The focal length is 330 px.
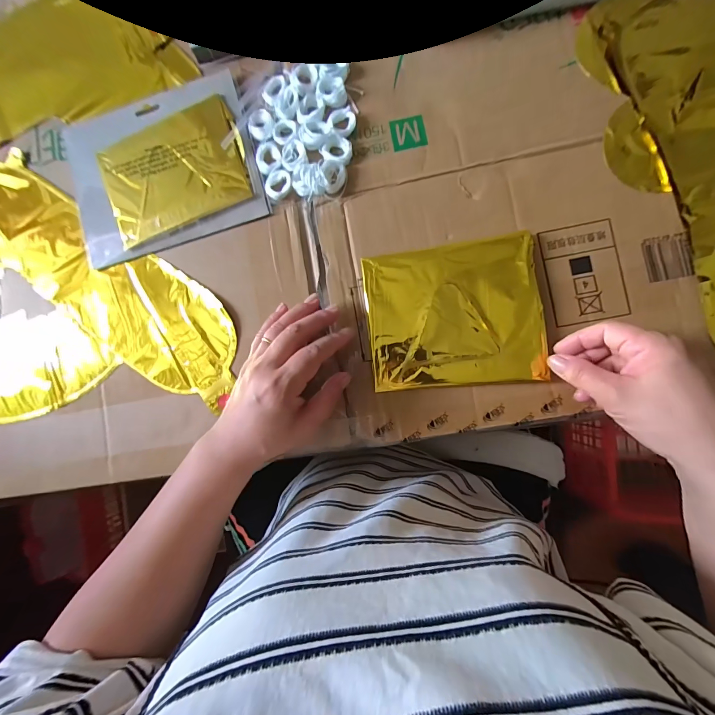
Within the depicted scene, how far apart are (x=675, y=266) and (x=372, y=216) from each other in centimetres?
27.9

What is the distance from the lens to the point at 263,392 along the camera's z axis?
25.0 cm

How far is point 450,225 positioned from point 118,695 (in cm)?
40.1

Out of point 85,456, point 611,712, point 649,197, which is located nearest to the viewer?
point 611,712

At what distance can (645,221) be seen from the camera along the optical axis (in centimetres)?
30.0

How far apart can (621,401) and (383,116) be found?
1.094 ft

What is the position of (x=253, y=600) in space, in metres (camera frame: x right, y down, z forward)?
(-0.053, 0.125, 0.170)

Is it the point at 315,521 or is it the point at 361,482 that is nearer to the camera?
the point at 315,521

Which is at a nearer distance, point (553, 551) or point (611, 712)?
point (611, 712)

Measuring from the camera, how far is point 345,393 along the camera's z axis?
1.060 ft

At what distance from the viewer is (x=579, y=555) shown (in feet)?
2.000

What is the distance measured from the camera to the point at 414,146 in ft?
1.077

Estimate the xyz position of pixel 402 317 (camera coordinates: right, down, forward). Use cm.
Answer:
(4.2, -3.7, 31.0)

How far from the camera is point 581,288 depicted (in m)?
0.304

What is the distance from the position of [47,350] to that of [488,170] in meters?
0.484

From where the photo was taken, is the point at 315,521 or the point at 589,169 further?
the point at 589,169

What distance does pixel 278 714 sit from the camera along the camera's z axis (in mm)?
130

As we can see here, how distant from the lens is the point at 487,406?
30.8cm

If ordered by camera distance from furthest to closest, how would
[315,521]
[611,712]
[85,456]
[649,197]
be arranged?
[85,456]
[649,197]
[315,521]
[611,712]

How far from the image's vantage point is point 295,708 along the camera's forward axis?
5.17 inches

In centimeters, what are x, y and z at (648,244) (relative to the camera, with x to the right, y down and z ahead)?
(26.4, -10.2, 30.1)

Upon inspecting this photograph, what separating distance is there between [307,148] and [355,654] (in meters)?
0.392

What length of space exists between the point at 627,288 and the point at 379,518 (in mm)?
297
